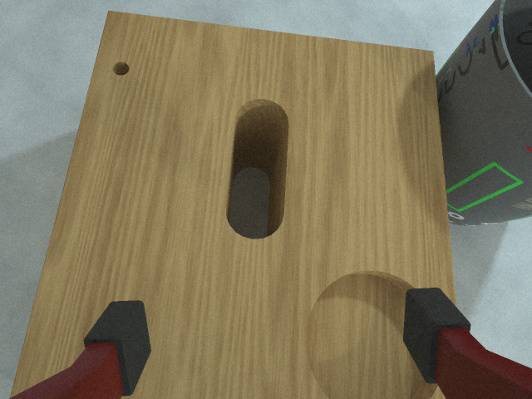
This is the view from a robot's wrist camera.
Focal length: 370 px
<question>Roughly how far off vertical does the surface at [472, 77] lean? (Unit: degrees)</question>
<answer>1 deg</answer>
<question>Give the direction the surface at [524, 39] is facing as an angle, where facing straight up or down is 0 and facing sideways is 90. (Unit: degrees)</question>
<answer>87 deg</answer>
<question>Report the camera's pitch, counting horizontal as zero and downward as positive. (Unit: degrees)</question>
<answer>71 deg</answer>
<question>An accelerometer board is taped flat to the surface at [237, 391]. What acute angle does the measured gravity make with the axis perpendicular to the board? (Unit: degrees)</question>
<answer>0 deg</answer>
